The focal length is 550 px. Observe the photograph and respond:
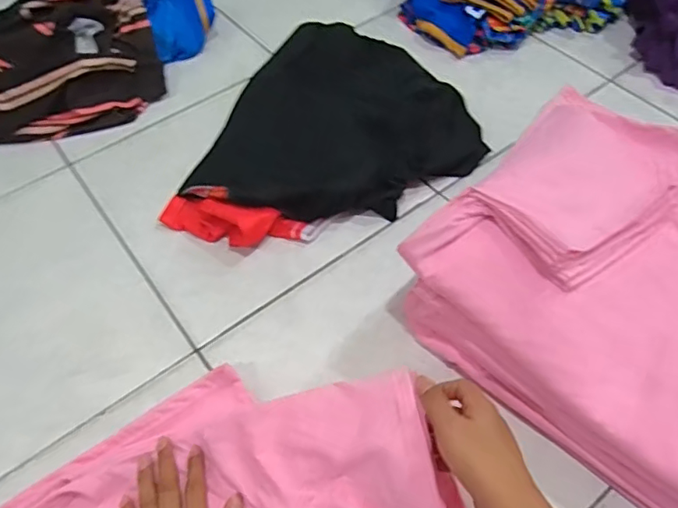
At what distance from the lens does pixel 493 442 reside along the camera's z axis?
45.2 centimetres

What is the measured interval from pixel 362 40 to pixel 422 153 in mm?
260

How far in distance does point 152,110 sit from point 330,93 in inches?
12.83

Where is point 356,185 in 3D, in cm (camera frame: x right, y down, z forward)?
(2.5, -9.9, 79.0)

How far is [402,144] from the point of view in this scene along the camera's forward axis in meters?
0.823

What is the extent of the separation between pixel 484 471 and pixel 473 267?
202 millimetres

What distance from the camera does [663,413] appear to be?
523mm

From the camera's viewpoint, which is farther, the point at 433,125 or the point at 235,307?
the point at 433,125

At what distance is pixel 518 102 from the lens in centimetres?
92.3

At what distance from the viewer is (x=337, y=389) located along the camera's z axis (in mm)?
551

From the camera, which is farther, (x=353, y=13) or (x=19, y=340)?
(x=353, y=13)

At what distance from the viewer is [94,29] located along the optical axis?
977 millimetres

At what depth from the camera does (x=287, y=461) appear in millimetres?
535

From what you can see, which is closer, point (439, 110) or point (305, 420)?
point (305, 420)

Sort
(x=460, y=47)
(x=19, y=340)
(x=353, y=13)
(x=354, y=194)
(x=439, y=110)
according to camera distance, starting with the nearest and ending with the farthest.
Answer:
1. (x=19, y=340)
2. (x=354, y=194)
3. (x=439, y=110)
4. (x=460, y=47)
5. (x=353, y=13)

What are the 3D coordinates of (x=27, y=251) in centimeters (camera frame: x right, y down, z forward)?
(-41.7, -0.4, 73.4)

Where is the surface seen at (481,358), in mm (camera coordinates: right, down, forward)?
(157, 115, 604)

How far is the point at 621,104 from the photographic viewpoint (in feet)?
3.137

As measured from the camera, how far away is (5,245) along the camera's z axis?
28.95 inches

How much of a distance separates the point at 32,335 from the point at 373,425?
1.424ft

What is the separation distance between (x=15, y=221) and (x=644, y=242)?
2.629 ft

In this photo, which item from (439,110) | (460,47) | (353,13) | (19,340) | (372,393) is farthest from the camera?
(353,13)

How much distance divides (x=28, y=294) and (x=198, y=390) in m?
0.274
